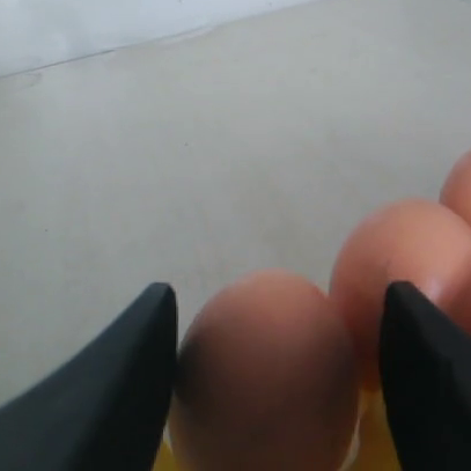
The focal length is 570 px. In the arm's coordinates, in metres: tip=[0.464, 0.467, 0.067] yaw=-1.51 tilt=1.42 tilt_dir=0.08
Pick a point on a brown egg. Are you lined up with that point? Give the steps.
Brown egg: pixel (266, 396)
Where the gripper would land, going straight down: (281, 320)
Error right in the picture ≈ -0.003 m
Error up in the picture ≈ -0.019 m
Picture right, in the arm's axes = (cos(yaw), sin(yaw)) = (cos(-1.51), sin(-1.51)) = (0.061, -0.998)
Picture up, in the arm's axes = (-sin(yaw), cos(yaw)) = (0.998, 0.061)
Move = error right × picture right + error up × picture up = -0.003 × (0.061, -0.998) + (-0.019) × (0.998, 0.061) = (-0.019, 0.002) m
New position = tip + move = (0.464, 0.467) + (-0.019, 0.002) = (0.445, 0.469) m
Distance to move = √((-0.019)² + 0.002²) = 0.019 m
Lined up (within 0.02 m)? 0.019 < 0.02, so yes
